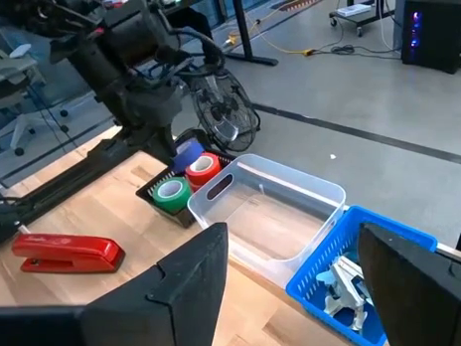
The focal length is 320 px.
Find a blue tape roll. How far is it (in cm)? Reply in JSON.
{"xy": [189, 149], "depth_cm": 57.7}
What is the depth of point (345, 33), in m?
3.636
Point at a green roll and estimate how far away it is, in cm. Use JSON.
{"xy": [172, 193], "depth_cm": 54.2}
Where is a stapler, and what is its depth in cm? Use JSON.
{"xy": [59, 254], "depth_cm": 48.7}
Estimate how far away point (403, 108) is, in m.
2.263
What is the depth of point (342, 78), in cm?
281.0
